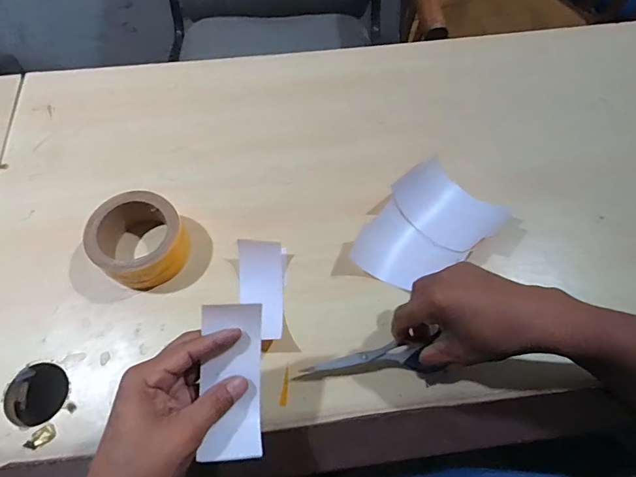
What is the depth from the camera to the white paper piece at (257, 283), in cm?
47.1
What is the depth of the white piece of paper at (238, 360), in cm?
34.8
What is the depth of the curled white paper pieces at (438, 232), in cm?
50.3
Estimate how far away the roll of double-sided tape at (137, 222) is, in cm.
48.3
